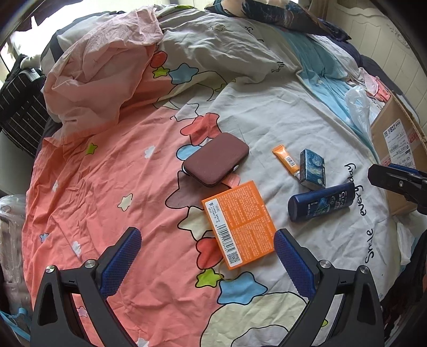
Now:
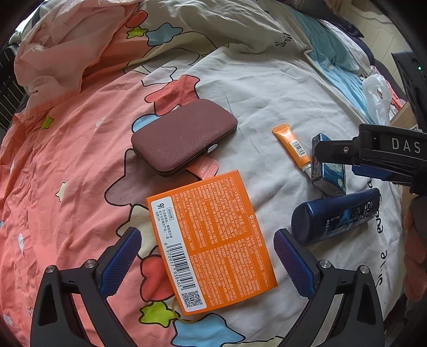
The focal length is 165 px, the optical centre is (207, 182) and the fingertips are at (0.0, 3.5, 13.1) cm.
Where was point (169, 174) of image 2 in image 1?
[213, 186]
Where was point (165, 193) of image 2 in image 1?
[213, 196]
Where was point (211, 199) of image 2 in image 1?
[239, 197]
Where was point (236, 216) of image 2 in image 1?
[254, 206]
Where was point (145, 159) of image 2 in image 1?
[196, 177]
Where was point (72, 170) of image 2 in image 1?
[135, 187]
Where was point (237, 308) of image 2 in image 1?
[260, 265]
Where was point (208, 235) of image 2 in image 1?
[240, 217]
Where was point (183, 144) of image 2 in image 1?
[219, 166]
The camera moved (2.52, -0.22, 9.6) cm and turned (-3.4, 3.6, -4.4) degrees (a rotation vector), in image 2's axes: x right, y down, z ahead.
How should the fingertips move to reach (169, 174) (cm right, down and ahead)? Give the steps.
Same point in image 1: (213, 186)
Lens distortion: small
With the camera's turn undone = (213, 186) rotated by (3.4, -3.6, 4.4) degrees = (203, 176)
Parallax in x = 203 − 169 = 34 px
Pixels from centre = 203 − 207 = -4 px
Depth = (focal length × move right − pixels from centre × move ahead) ÷ parallax = (165 × 2.52 − (-4) × 9.6) ÷ 34 = (415.8 − (-38.4)) ÷ 34 = 454.2 ÷ 34 = 13.4 cm
Right of the camera = (x − centre x) × depth ÷ focal length = (169 − 207) × 13.4 ÷ 165 = -3.1 cm
Down from the camera = (y − centre y) × depth ÷ focal length = (174 − 182) × 13.4 ÷ 165 = -0.6 cm
From the fingertips = (right, down, depth) − fingertips = (-3.1, -0.6, 13.4) − (0.0, 3.5, 13.1) = (-3.1, -4.1, 0.3) cm
Is that point where the fingertips would close? no
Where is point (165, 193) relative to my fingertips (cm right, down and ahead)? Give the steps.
Same point in image 1: (213, 196)
Lens distortion: small
With the camera's turn undone = (213, 196) rotated by (3.4, -3.6, 4.4) degrees = (202, 186)
Parallax in x = 202 − 165 = 37 px
Pixels from centre = 202 − 207 = -5 px
Depth = (focal length × move right − pixels from centre × move ahead) ÷ parallax = (165 × 2.52 − (-5) × 9.6) ÷ 37 = (415.8 − (-48)) ÷ 37 = 463.8 ÷ 37 = 12.5 cm
Right of the camera = (x − centre x) × depth ÷ focal length = (165 − 207) × 12.5 ÷ 165 = -3.2 cm
Down from the camera = (y − centre y) × depth ÷ focal length = (193 − 182) × 12.5 ÷ 165 = 0.8 cm
From the fingertips = (right, down, depth) − fingertips = (-3.2, 0.8, 12.5) − (0.0, 3.5, 13.1) = (-3.2, -2.7, -0.6) cm
Is that point where the fingertips would close? no
